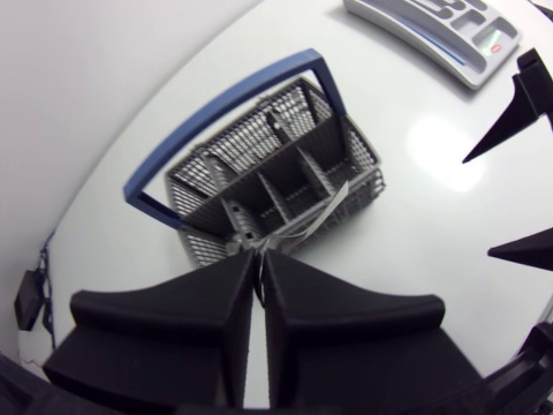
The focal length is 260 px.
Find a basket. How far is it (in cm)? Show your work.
Pixel: (255, 182)
Opposite edges: (172, 226), (347, 116)
Apparent size = √((347 - 172)² + (226 - 116)²) = 207 px
True size ≈ 22.2 cm
Distance from the camera = focal length × true size / apparent size = 260 × 22.2 / 207 = 27.9 cm
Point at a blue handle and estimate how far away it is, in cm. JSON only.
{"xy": [307, 59], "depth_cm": 17.8}
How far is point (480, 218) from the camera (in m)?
0.25
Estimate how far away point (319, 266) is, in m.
0.33
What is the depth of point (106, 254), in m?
0.49
